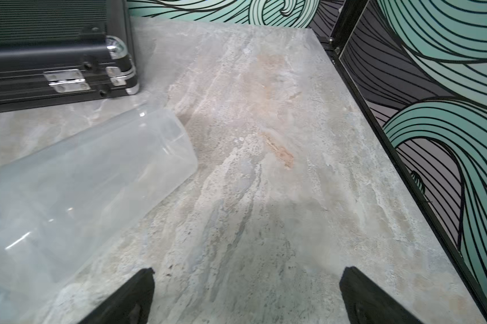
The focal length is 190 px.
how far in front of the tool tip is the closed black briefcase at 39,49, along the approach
15.6 centimeters forward.
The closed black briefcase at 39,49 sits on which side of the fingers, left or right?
left
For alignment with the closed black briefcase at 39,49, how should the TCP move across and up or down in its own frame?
20.5 centimeters left, 10.1 centimeters up.
